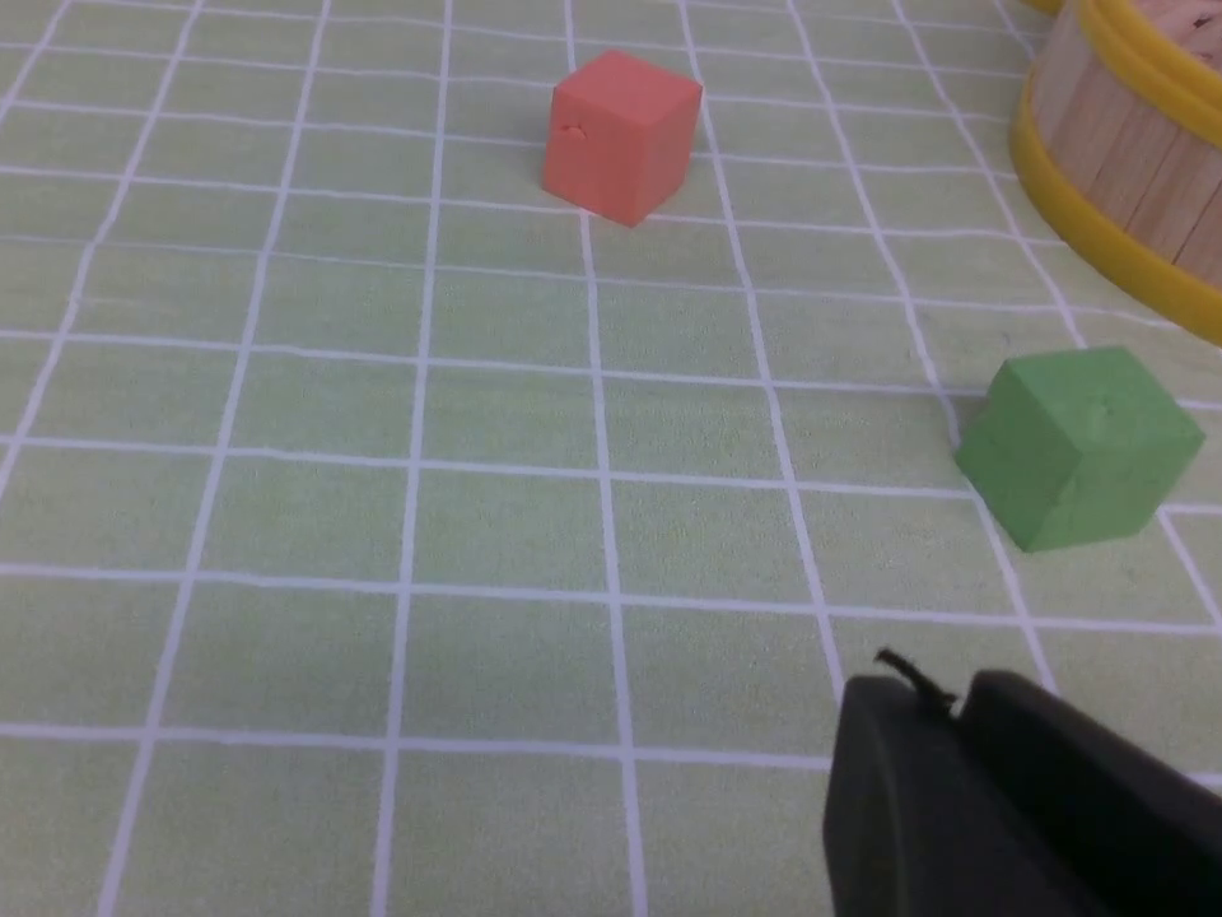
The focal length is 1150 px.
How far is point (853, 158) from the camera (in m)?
0.41
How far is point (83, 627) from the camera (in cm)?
24.4
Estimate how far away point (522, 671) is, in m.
0.24
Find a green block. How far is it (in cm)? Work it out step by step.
Position in the image: (1081, 443)
Edge pixels: (1000, 369), (1145, 525)
Apparent size = √((1145 − 1000)² + (525 − 369)²) = 213 px
Real size ≈ 5.3 cm
Distance from the camera = focal length × real size ÷ apparent size = 1150 × 5.3 ÷ 213 = 28.6 cm
